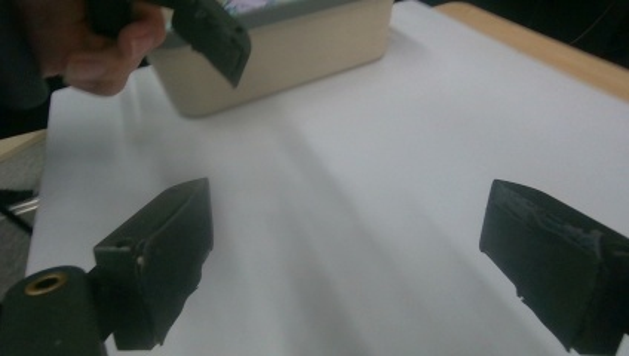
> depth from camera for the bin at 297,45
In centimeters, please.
Roughly 30.8 cm from the viewpoint.
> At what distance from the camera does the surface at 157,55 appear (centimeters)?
26.2 cm or so.
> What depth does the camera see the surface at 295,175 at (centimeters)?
It's roughly 26.0 cm from the lens.
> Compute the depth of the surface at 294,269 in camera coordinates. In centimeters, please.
I'd say 20.5 cm.
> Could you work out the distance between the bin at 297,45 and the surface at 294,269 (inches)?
Approximately 8.4 in.
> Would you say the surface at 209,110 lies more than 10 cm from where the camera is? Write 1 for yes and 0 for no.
1
